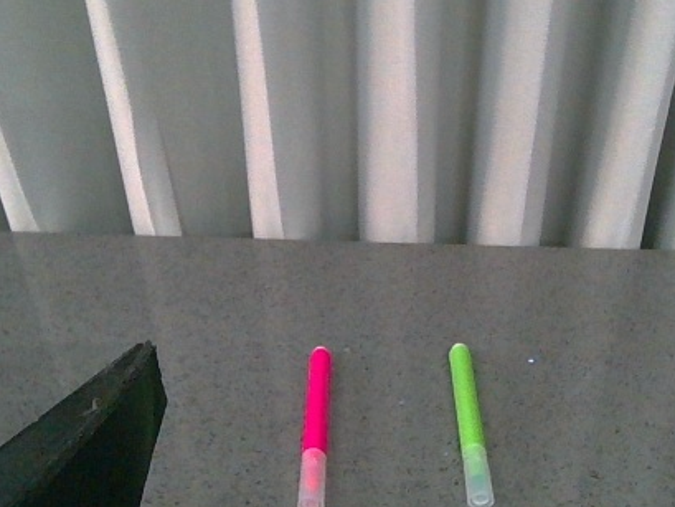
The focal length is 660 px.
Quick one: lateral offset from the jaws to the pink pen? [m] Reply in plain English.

Roughly 0.042 metres left for the pink pen.

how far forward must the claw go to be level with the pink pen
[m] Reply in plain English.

Estimated 0.243 metres.

